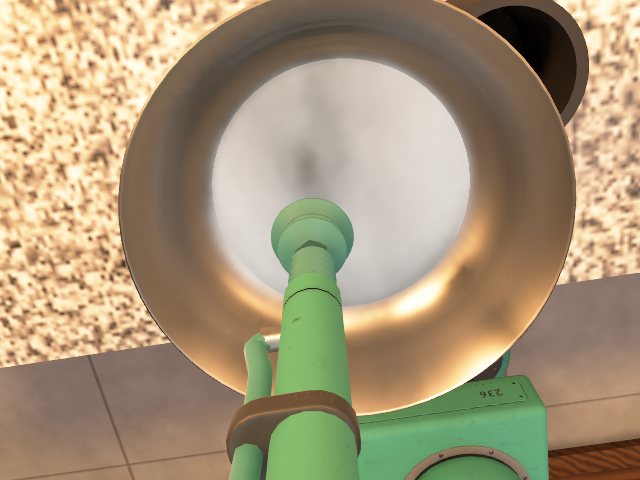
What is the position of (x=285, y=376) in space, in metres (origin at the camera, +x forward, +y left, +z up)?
(0.131, 0.008, -0.031)

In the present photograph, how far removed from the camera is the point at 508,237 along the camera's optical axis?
0.27 metres

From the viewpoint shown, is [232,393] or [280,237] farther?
[232,393]

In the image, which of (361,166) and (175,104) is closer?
(175,104)

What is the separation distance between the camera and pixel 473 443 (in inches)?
27.96

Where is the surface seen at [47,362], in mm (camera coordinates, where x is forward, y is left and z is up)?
(1691, 799, -359)

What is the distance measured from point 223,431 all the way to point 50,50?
58.70 inches

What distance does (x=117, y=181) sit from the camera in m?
0.55

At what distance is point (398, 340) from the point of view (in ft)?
0.94

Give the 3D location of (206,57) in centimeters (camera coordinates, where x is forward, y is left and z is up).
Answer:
(21.5, 4.2, 6.8)

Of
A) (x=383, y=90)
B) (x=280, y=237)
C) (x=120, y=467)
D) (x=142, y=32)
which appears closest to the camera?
(x=280, y=237)

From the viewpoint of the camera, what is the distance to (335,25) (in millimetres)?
234

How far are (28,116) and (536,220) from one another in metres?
0.46

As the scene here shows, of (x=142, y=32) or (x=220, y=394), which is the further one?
(x=220, y=394)

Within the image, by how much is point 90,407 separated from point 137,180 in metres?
1.73

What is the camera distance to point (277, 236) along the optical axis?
0.23 metres

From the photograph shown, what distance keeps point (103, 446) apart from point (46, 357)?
4.433 ft

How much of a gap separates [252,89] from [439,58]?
83mm

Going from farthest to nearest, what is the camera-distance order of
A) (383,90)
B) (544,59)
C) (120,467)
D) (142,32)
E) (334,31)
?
(120,467) → (142,32) → (544,59) → (383,90) → (334,31)

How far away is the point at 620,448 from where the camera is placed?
5.765 ft

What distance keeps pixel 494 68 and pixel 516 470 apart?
2.102 ft

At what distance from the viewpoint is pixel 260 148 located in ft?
0.89

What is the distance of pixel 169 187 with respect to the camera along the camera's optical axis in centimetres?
25.4
